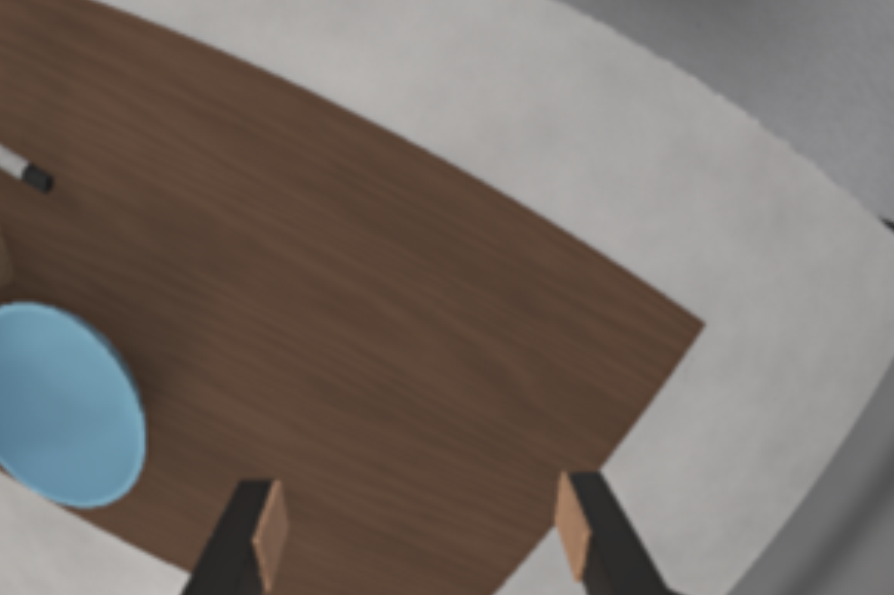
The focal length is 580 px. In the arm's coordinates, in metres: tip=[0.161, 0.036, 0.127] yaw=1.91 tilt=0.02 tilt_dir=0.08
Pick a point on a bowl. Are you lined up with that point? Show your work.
Bowl: pixel (53, 405)
Spot straight below the gripper: (418, 325)
Error right in the picture ~ -0.186 m
Error up in the picture ~ -0.034 m
Picture right, in the arm's axes = (cos(yaw), sin(yaw)) = (cos(1.91), sin(1.91)) = (-0.333, 0.943)
Picture up, in the arm's axes = (-sin(yaw), cos(yaw)) = (-0.943, -0.333)
Move = error right * picture right + error up * picture up = -0.186 * (-0.333, 0.943) + (-0.034) * (-0.943, -0.333) = (0.094, -0.164) m
New position = tip + move = (0.161, 0.036) + (0.094, -0.164) = (0.255, -0.128) m
Distance to move = sqrt(0.094**2 + (-0.164)**2) = 0.189 m
Lined up (within 0.02 m)? 0.189 >= 0.02, so no
